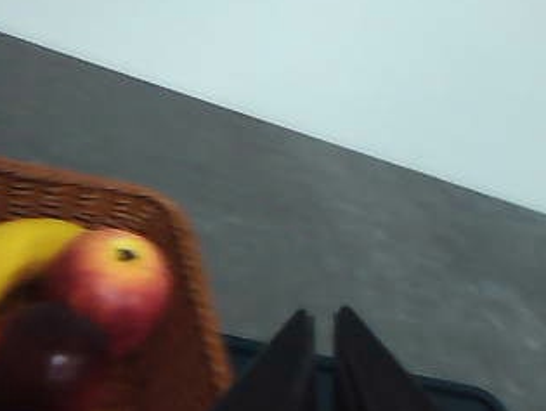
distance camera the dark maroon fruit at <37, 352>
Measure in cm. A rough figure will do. approx. 40 cm
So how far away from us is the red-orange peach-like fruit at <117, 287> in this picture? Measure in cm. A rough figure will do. approx. 45 cm
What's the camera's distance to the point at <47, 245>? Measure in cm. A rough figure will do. approx. 48 cm
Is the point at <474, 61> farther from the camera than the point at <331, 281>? yep
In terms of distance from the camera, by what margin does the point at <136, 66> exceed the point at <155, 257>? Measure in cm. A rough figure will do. approx. 35 cm
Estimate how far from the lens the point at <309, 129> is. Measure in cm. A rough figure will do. approx. 91 cm
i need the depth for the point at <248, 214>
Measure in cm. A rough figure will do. approx. 72 cm
